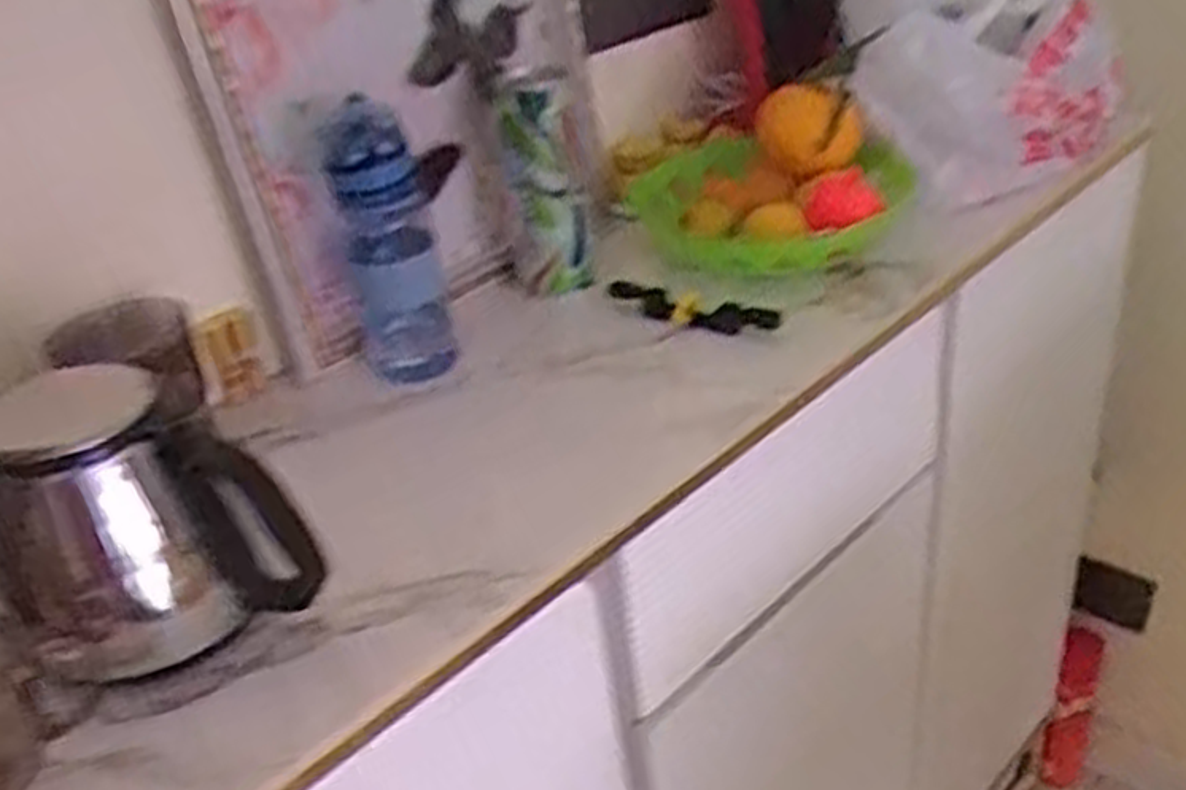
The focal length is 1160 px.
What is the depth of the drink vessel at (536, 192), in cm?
90.3
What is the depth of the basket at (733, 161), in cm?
96.4
